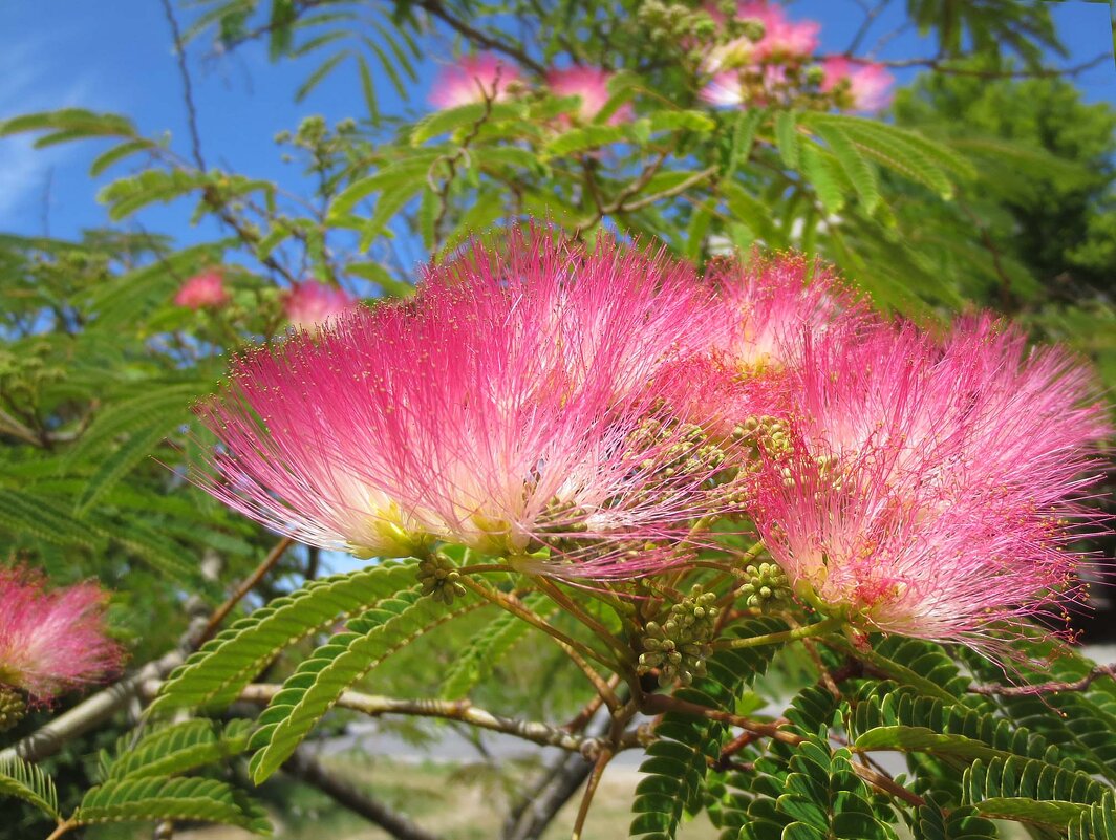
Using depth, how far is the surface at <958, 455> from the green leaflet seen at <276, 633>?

0.108 m

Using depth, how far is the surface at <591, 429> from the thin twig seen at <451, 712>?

0.066 m

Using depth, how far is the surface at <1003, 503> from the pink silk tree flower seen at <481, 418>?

0.067 m

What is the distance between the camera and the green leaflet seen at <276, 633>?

0.176 m

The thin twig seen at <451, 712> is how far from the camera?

0.178 m

